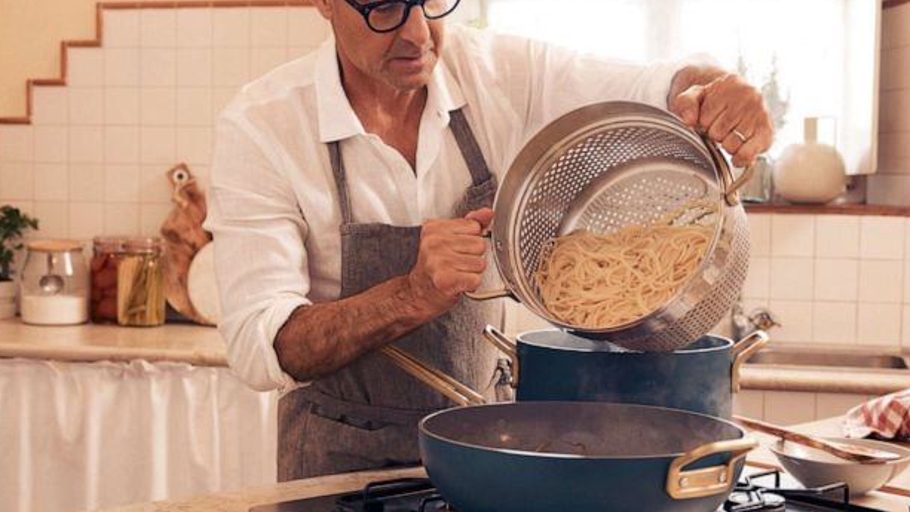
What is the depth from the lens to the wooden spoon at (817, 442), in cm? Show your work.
Edges: (735, 419), (897, 459)
Physical size across the view ≈ 21.9 cm
Apparent size = √((897 - 735)² + (459 - 419)²) = 167 px
Focal length ≈ 1440 px
Distance from the camera = focal length × physical size / apparent size = 1440 × 21.9 / 167 = 188.8 cm
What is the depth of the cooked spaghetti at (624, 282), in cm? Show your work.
Edges: (536, 277), (704, 256)
Physical size across the view ≈ 20.5 cm
Apparent size = √((704 - 536)² + (277 - 256)²) = 169 px
Distance from the camera = focal length × physical size / apparent size = 1440 × 20.5 / 169 = 174.7 cm
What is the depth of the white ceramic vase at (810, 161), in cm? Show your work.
Edges: (810, 117), (810, 204)
Physical size across the view ≈ 23.1 cm
Apparent size = 204 - 117 = 87 px
Distance from the camera = focal length × physical size / apparent size = 1440 × 23.1 / 87 = 382.3 cm
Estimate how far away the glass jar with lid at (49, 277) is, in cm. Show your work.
Edges: (53, 238), (53, 326)
Physical size across the view ≈ 24.1 cm
Apparent size = 326 - 238 = 88 px
Distance from the camera = focal length × physical size / apparent size = 1440 × 24.1 / 88 = 394.4 cm
